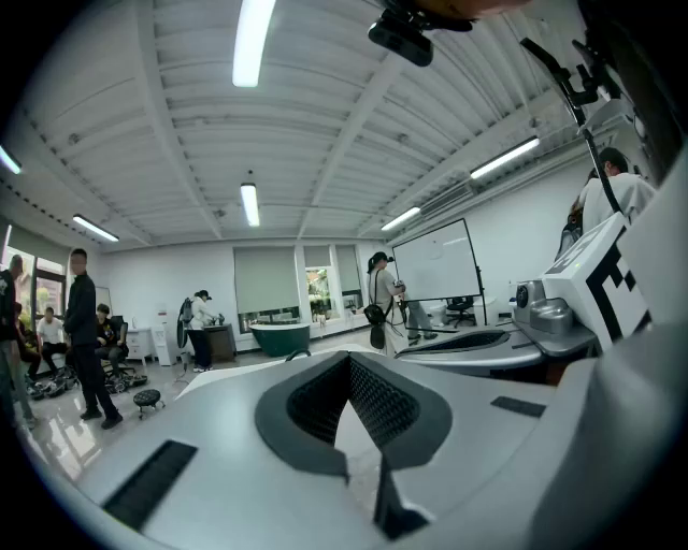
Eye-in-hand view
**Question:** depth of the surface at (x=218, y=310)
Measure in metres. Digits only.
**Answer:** 3.191

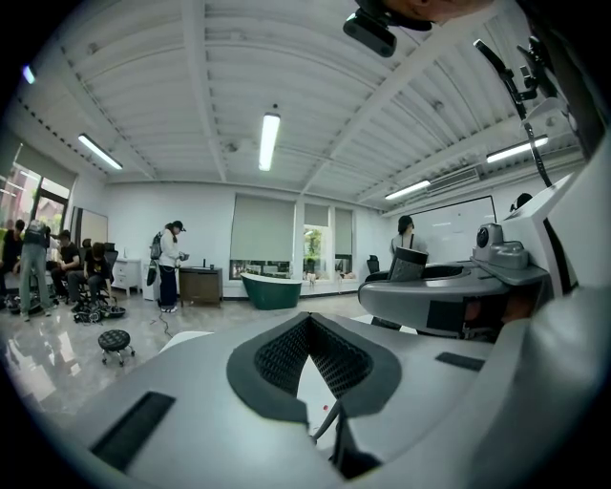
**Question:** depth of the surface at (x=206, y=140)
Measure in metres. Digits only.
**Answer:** 1.847

